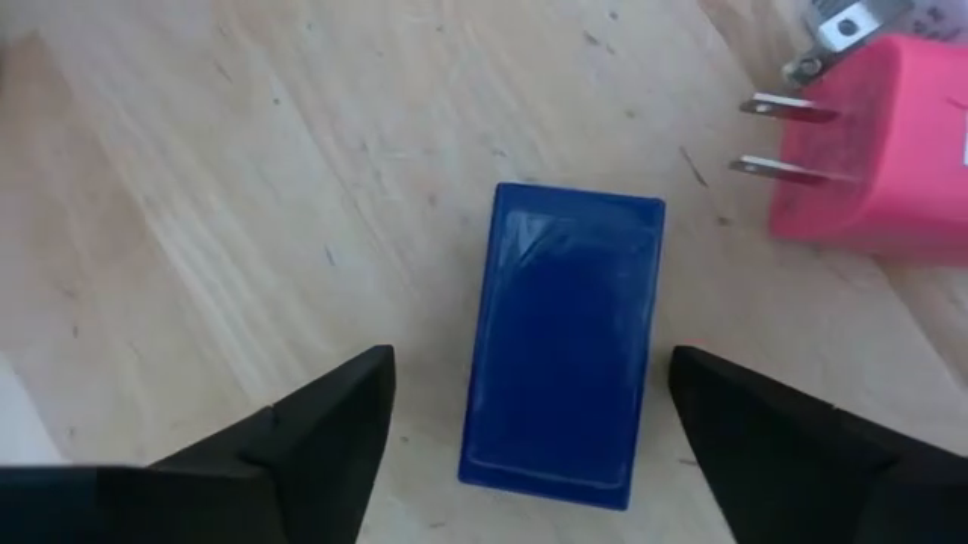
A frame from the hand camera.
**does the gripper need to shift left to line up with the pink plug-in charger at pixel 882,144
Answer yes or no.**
no

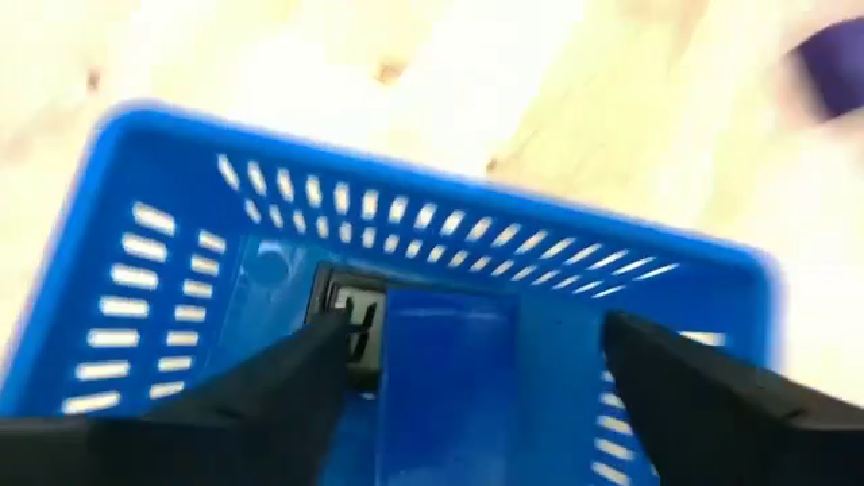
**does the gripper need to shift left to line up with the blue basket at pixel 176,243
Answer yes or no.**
yes

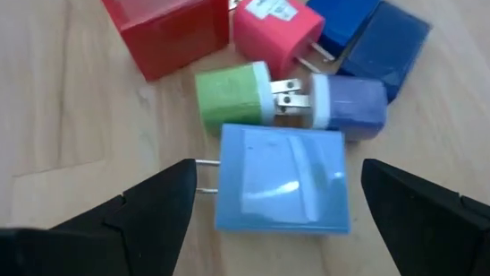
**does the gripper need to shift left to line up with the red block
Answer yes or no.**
yes

